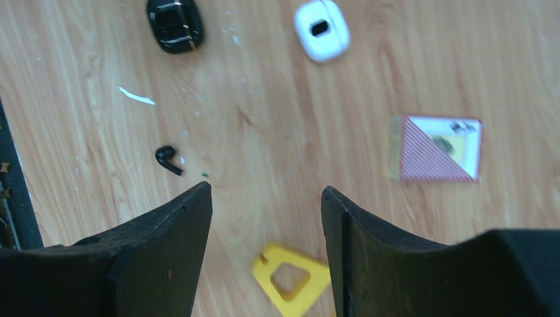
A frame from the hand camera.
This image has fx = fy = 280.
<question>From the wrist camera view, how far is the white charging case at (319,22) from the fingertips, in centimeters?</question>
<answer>~18.3 centimeters</answer>
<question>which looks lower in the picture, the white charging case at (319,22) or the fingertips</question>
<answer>the fingertips</answer>
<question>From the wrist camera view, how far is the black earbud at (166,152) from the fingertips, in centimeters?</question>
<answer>~14.7 centimeters</answer>
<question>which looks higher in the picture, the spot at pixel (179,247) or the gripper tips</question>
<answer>the gripper tips</answer>
